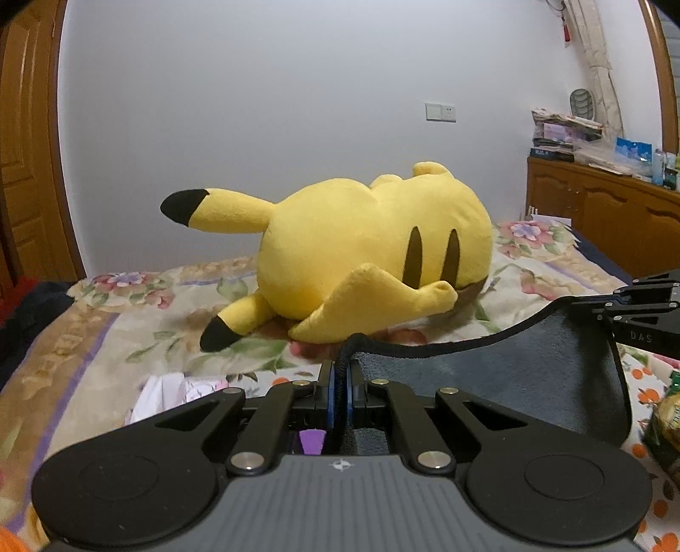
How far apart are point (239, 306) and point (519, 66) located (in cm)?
195.7

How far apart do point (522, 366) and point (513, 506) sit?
0.20 meters

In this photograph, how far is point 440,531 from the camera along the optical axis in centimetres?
3.9

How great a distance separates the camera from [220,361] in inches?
16.68

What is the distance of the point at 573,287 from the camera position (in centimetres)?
56.1

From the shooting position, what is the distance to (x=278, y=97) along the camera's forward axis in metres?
1.21

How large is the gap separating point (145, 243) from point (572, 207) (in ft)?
7.16

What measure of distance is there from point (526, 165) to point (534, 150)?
0.378ft

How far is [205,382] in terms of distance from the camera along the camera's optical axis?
27.4 cm

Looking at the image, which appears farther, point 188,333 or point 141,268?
point 141,268

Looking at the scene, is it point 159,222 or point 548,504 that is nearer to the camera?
point 548,504

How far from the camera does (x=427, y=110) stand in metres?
1.34

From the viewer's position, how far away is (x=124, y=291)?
1.930 ft

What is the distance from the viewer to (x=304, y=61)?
3.776ft

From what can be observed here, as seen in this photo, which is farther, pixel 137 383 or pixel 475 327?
pixel 475 327

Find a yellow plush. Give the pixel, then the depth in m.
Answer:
(374, 254), 0.427 m

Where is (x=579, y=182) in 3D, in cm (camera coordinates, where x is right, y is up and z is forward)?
(116.9, 55.2, 117.3)

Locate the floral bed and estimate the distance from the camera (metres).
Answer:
(140, 314), 0.528 metres

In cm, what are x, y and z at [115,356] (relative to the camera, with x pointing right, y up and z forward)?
(-36.8, -10.0, 40.9)
